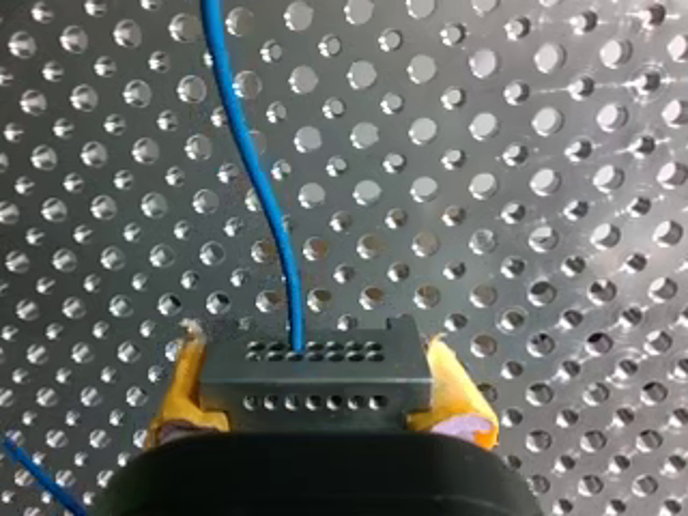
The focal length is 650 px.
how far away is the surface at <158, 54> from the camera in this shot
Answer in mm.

225 millimetres

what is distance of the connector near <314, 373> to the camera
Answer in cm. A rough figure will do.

12 centimetres

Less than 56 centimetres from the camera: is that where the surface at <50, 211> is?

yes

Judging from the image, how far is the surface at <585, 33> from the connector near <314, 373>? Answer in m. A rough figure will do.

0.16 metres

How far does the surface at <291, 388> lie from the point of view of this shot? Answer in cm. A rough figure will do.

11 centimetres

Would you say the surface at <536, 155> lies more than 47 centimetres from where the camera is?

no

